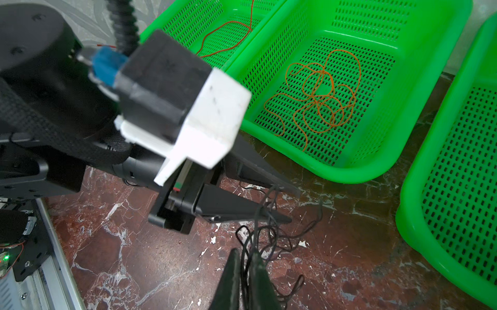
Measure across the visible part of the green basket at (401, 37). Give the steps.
True size ≈ 26.5 cm
Edge pixels: (266, 24), (425, 103)
Size in pixels = √((425 - 266)² + (103 - 24)²) = 178 px
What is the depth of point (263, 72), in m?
0.349
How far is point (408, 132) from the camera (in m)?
0.196
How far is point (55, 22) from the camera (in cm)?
9.2
